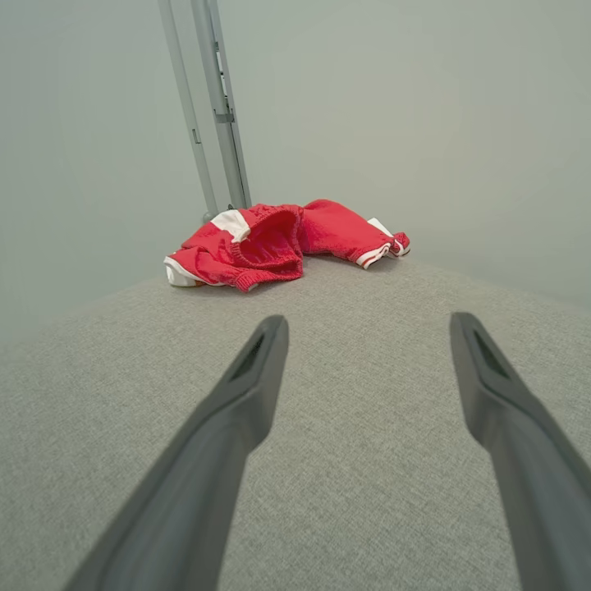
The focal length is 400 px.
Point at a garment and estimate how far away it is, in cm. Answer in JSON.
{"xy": [245, 251], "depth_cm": 45.3}
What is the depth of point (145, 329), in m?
0.390
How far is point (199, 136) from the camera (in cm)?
104.0
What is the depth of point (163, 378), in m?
0.322
